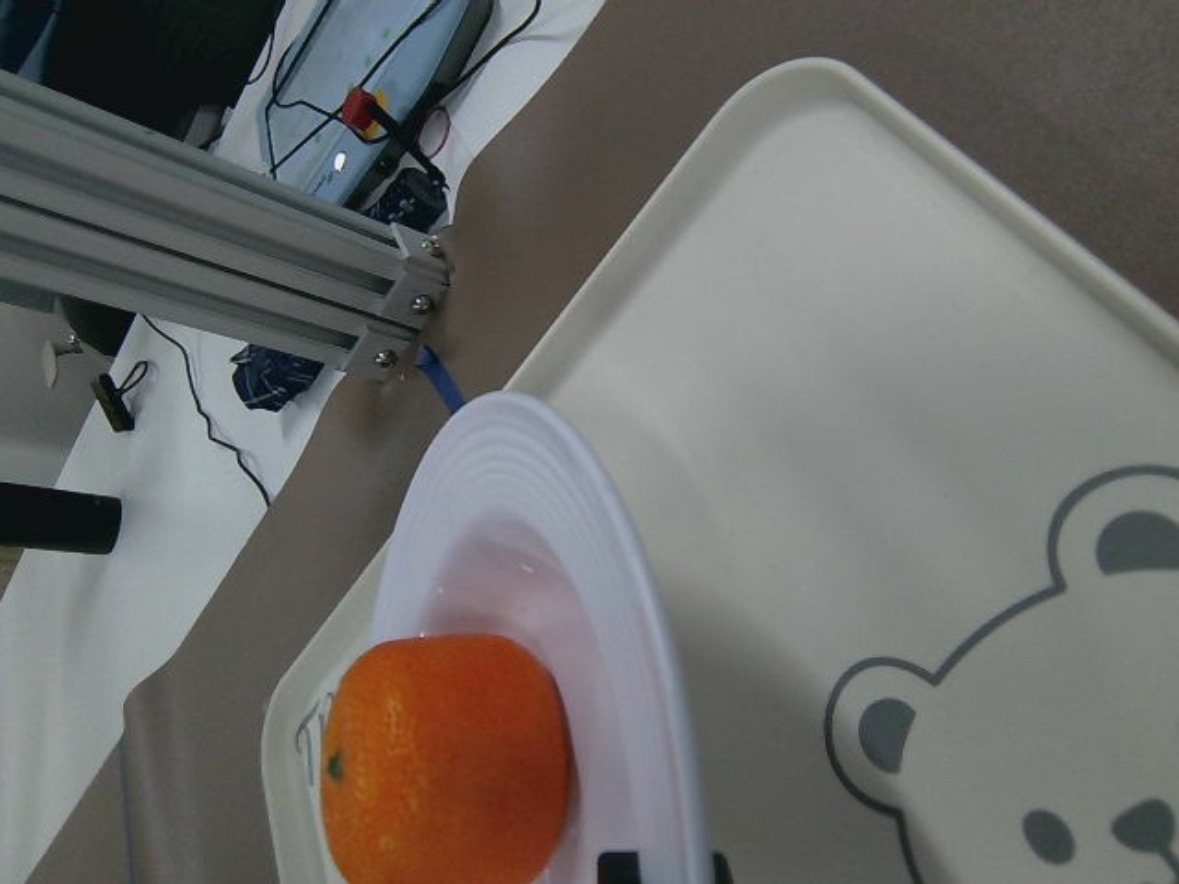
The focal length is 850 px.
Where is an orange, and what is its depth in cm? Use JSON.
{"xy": [448, 759], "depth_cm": 17.9}
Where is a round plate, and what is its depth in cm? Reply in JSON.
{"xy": [513, 544], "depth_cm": 20.9}
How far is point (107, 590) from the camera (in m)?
0.74
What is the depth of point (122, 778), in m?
0.56
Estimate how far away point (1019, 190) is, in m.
0.21
